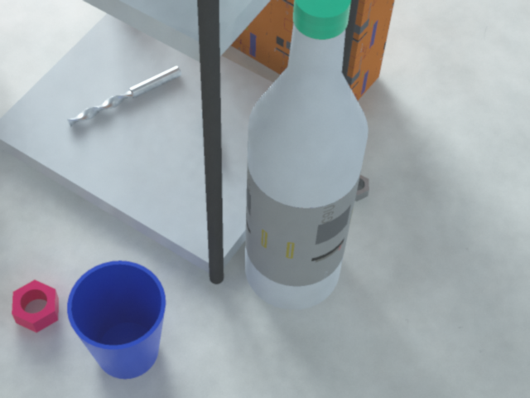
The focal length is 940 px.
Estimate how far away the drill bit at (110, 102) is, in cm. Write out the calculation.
True span ~ 10.7 cm
Opposite edges: (69, 123), (179, 70)
Span in pixels = sqrt((179 - 69)**2 + (123 - 70)**2) = 122 px
Depth = focal length * true span / span in pixels = 940 * 10.7 / 122 = 82.4 cm
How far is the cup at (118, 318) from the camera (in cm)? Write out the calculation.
True span ~ 6.5 cm
Opposite edges: (67, 310), (161, 326)
Span in pixels = sqrt((161 - 67)**2 + (326 - 310)**2) = 95 px
Depth = focal length * true span / span in pixels = 940 * 6.5 / 95 = 64.3 cm
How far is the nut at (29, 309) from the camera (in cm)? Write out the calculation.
True span ~ 3.6 cm
Opposite edges: (14, 318), (57, 294)
Span in pixels = sqrt((57 - 14)**2 + (318 - 294)**2) = 49 px
Depth = focal length * true span / span in pixels = 940 * 3.6 / 49 = 69.1 cm
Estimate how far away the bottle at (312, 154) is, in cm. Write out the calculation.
True span ~ 7.3 cm
Opposite edges: (248, 152), (363, 156)
Span in pixels = sqrt((363 - 248)**2 + (156 - 152)**2) = 115 px
Depth = focal length * true span / span in pixels = 940 * 7.3 / 115 = 59.7 cm
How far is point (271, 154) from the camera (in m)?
0.577
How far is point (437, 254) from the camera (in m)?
0.764
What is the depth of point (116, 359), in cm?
65.0
